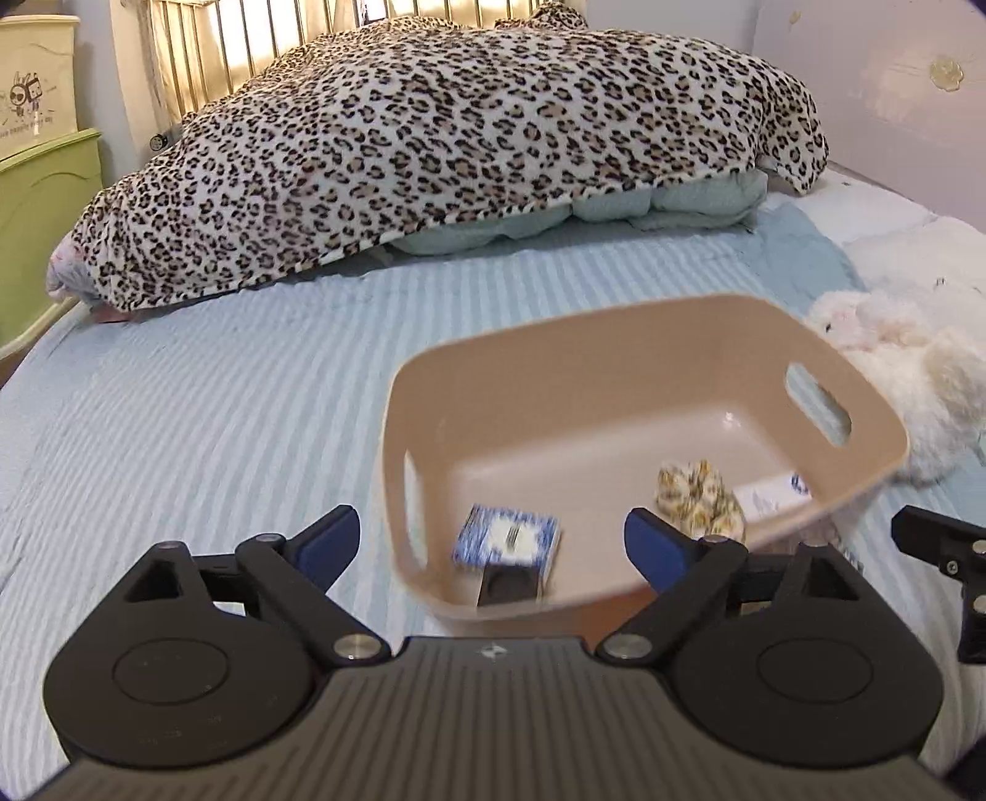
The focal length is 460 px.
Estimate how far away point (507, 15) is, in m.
1.364
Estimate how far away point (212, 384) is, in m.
0.485
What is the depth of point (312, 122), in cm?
56.4
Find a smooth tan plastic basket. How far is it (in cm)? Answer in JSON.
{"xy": [696, 321], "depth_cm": 33.2}
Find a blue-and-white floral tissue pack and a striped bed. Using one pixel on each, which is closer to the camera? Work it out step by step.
Blue-and-white floral tissue pack: pixel (506, 543), depth ≈ 28.9 cm
Striped bed: pixel (184, 419), depth ≈ 43.6 cm
Comparison: 28.9 < 43.6
Closer to the camera: blue-and-white floral tissue pack
